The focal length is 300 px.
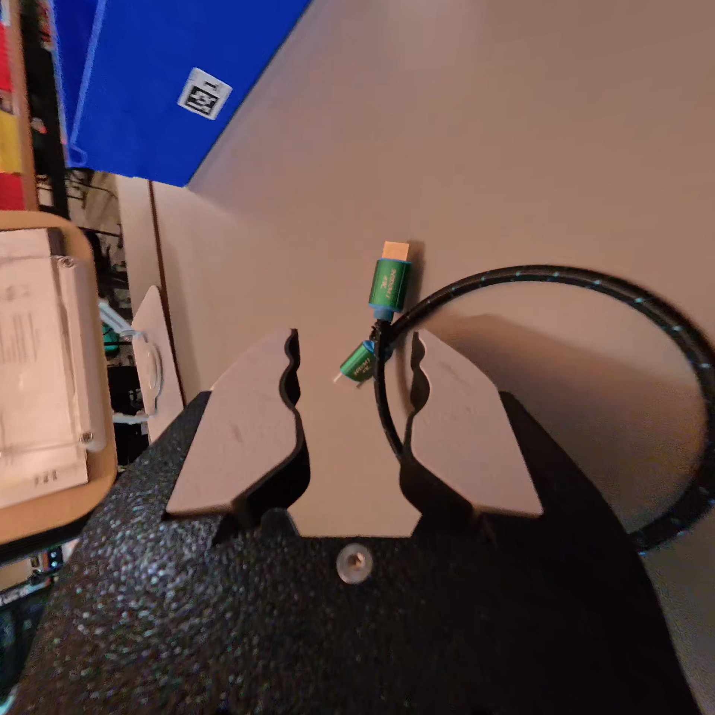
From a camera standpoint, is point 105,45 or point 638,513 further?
point 105,45

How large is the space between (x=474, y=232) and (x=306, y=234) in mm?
131

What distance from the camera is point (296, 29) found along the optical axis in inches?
8.79

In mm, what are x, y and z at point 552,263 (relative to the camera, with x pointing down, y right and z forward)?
(-41, 84, 129)

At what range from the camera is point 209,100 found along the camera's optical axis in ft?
0.865

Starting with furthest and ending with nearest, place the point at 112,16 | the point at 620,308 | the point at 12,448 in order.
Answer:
the point at 12,448, the point at 112,16, the point at 620,308

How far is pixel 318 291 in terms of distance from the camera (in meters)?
0.225

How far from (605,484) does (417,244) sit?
0.142m

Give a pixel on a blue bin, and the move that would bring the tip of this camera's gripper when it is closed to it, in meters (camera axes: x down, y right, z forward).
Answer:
(155, 77), offset (-0.207, -0.157, 0.090)

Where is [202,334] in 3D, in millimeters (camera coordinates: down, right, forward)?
(-27, -186, 360)

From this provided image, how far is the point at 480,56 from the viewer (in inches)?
5.63

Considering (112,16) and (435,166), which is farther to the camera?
(112,16)

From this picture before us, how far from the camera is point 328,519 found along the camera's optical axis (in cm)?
23.3

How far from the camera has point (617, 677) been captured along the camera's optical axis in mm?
38

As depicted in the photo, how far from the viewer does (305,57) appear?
0.219 meters

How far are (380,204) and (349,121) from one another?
0.064 m

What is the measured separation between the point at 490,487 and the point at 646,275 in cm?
10.8

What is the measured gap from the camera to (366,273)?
0.195 meters

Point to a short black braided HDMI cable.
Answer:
(580, 275)
